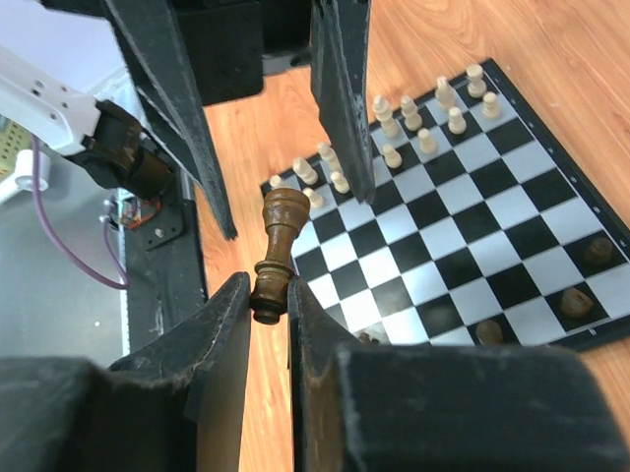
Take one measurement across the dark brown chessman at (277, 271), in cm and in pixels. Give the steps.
Actual size ~ 4.8 cm
Edges: (270, 323), (289, 189)
Size in the image = sqrt((289 - 270)**2 + (323 - 189)**2) = 135 px
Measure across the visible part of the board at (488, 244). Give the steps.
Actual size ~ 22.5 cm
Edges: (372, 337), (580, 172)
Size in the image = sqrt((580 - 372)**2 + (337 - 172)**2) = 265 px
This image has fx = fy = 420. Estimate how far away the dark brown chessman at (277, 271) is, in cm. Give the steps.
Distance from the camera = focal length * actual size / size in the image = 420 * 4.8 / 135 = 14.9 cm
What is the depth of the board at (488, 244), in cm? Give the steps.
Distance from the camera = focal length * actual size / size in the image = 420 * 22.5 / 265 = 35.7 cm
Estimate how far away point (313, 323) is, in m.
0.10
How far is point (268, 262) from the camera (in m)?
0.14
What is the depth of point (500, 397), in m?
0.03
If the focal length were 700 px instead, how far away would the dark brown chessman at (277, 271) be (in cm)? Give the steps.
Distance from the camera = focal length * actual size / size in the image = 700 * 4.8 / 135 = 24.9 cm
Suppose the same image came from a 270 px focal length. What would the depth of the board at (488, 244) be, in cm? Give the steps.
Distance from the camera = focal length * actual size / size in the image = 270 * 22.5 / 265 = 22.9 cm
